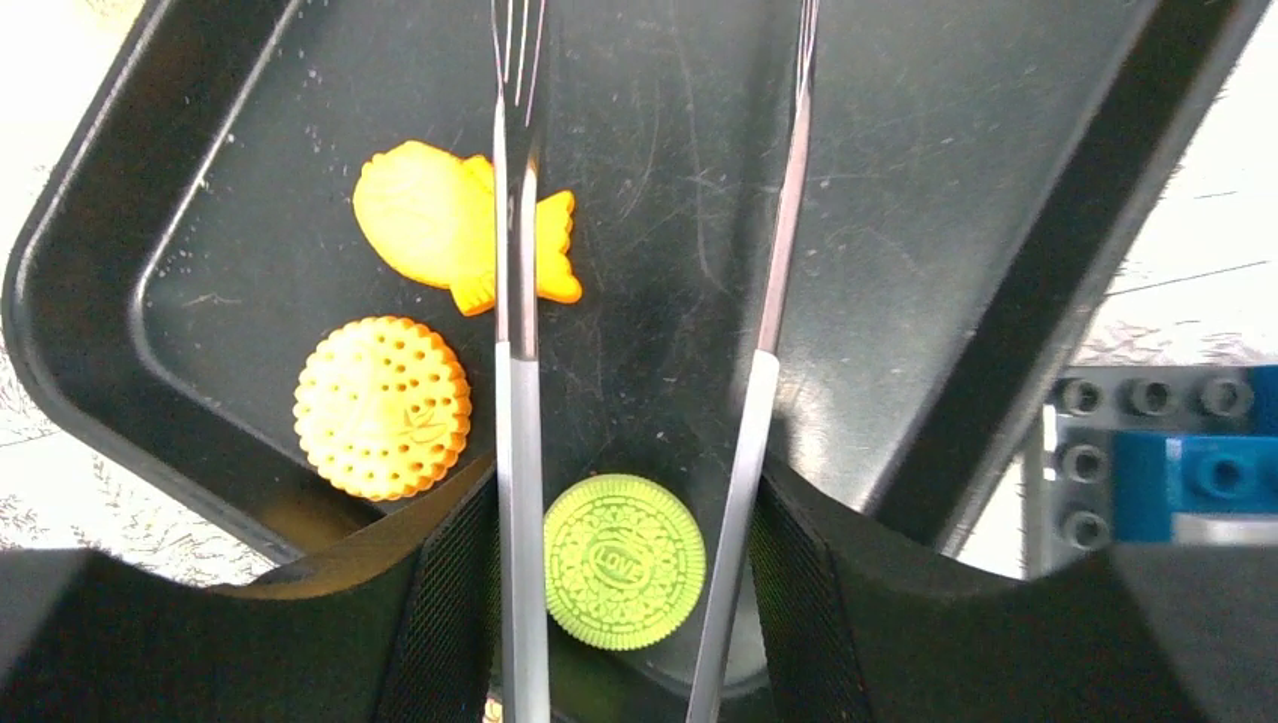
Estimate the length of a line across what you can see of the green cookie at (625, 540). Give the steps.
Physical size ≈ 4.5 cm
Endpoints: (625, 473), (625, 649)
Size in the image = 649 - 473 = 176 px
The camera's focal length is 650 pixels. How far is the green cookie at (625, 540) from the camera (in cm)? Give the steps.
Distance = focal length · physical size / size in the image = 650 · 4.5 / 176 = 16.6 cm
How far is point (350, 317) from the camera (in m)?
0.182
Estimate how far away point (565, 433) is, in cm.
17.6
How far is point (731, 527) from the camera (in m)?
0.129
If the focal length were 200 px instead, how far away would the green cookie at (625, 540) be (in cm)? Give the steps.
Distance = focal length · physical size / size in the image = 200 · 4.5 / 176 = 5.1 cm
